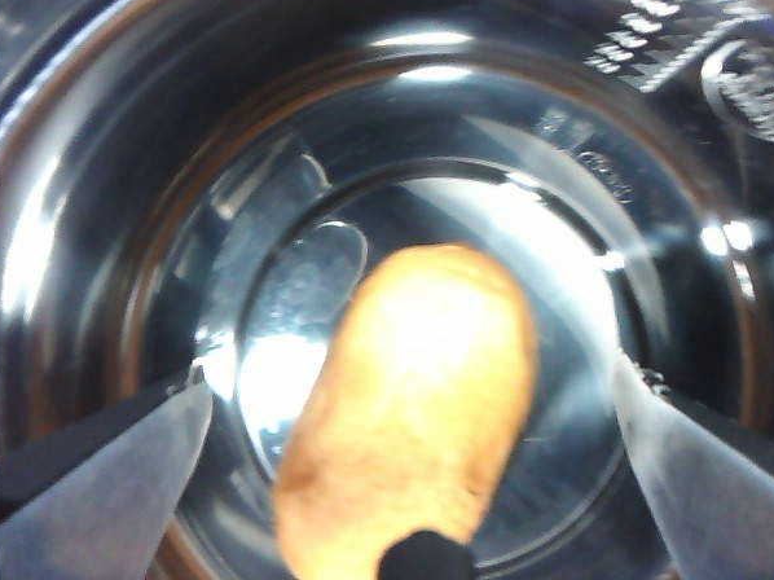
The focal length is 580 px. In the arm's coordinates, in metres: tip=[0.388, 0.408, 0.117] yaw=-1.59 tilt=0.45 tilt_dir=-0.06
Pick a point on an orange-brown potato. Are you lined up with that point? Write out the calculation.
Orange-brown potato: pixel (407, 399)
Spot straight below the gripper: (416, 380)
Offset right in the picture ≈ -0.002 m
Offset up in the picture ≈ -0.004 m
Picture right, in the arm's axes = (cos(yaw), sin(yaw)) = (cos(-1.59), sin(-1.59)) = (-0.019, -1.000)
Picture up, in the arm's axes = (-sin(yaw), cos(yaw)) = (1.000, -0.019)
Move = offset right × picture right + offset up × picture up = -0.002 × (-0.019, -1.000) + (-0.004) × (1.000, -0.019) = (-0.004, 0.002) m
New position = tip + move = (0.388, 0.408) + (-0.004, 0.002) = (0.384, 0.410) m
Distance to move = √((-0.004)² + 0.002²) = 0.004 m
Lined up (within 0.02 m)? 0.004 < 0.02, so yes
